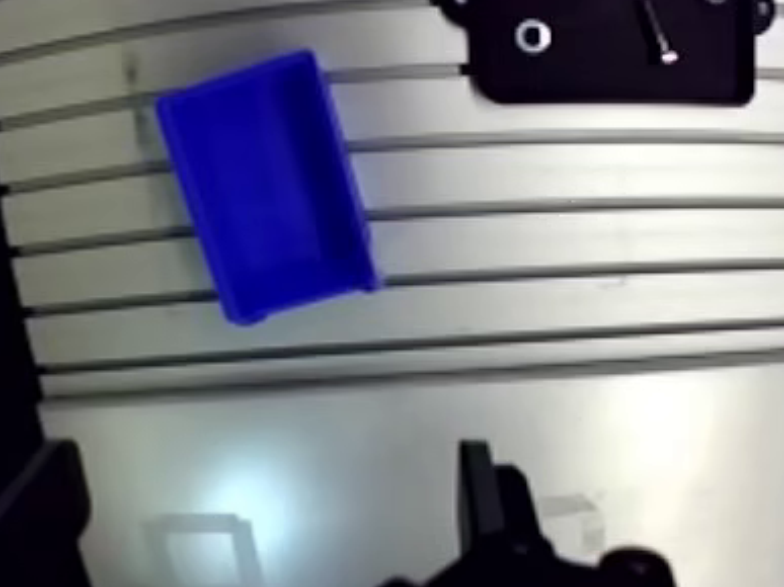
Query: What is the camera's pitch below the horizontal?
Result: ~74 deg
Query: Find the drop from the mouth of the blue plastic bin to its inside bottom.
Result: ~7 cm
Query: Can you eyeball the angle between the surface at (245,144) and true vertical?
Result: ~87 deg
